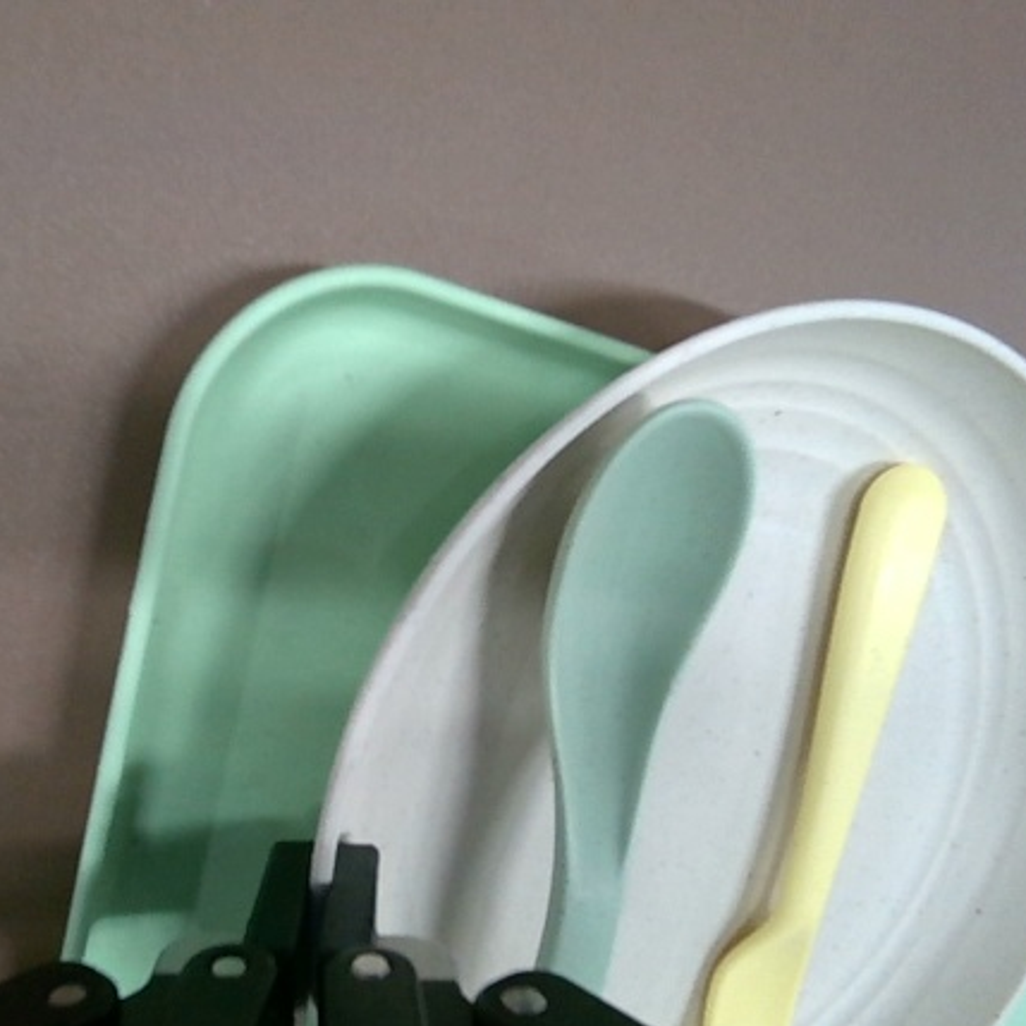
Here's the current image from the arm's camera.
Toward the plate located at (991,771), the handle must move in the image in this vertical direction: down.
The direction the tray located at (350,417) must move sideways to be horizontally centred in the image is right.
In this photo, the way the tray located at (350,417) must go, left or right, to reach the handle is right.
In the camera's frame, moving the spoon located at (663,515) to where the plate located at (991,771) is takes 0.087 m to the right, 0.051 m down and 0.051 m forward.
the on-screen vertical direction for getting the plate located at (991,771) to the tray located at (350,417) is up
